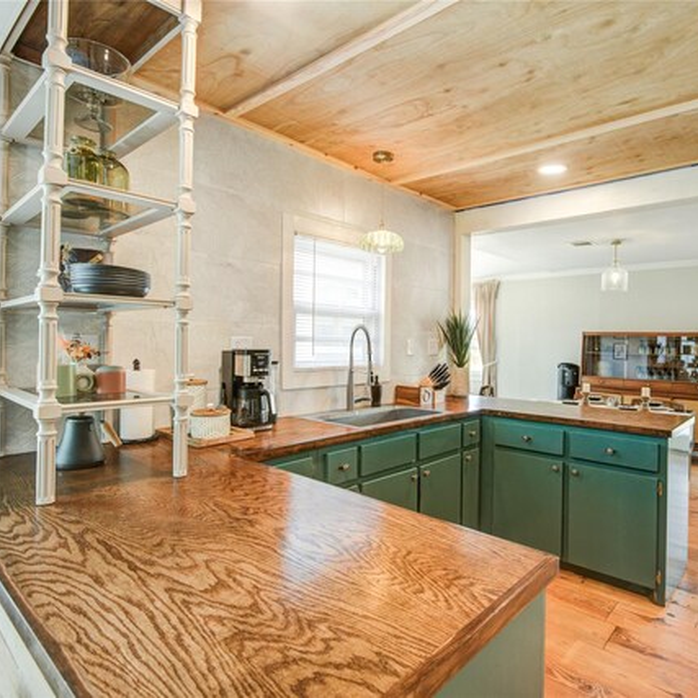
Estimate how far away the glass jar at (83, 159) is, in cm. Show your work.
Endpoints: (83, 136), (83, 181)
Actual size ≈ 13.1 cm
Size in the image = 181 − 136 = 45 px
Focal length ≈ 480 px
Distance = focal length × actual size / size in the image = 480 × 13.1 / 45 = 139.7 cm
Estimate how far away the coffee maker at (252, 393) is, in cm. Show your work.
Endpoints: (248, 348), (248, 428)
Actual size ≈ 36.1 cm
Size in the image = 428 − 348 = 80 px
Distance = focal length × actual size / size in the image = 480 × 36.1 / 80 = 216.6 cm
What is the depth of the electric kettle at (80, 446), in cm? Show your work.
Endpoints: (80, 414), (80, 469)
Actual size ≈ 16.2 cm
Size in the image = 469 − 414 = 55 px
Distance = focal length × actual size / size in the image = 480 × 16.2 / 55 = 141.4 cm
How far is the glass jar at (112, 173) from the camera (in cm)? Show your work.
Endpoints: (111, 151), (111, 188)
Actual size ≈ 11.2 cm
Size in the image = 188 − 151 = 37 px
Distance = focal length × actual size / size in the image = 480 × 11.2 / 37 = 145.3 cm
